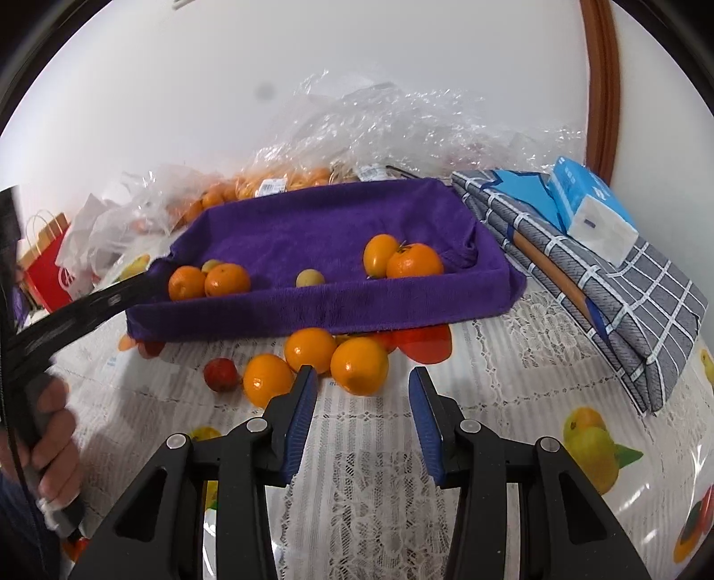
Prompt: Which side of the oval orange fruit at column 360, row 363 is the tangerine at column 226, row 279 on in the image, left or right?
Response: Left

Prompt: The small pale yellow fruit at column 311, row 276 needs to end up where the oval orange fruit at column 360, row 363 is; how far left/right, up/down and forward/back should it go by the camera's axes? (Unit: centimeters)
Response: Right by 3.9 centimetres, then down by 5.4 centimetres, then back by 6.2 centimetres

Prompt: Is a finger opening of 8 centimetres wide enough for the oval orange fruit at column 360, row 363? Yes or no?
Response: Yes

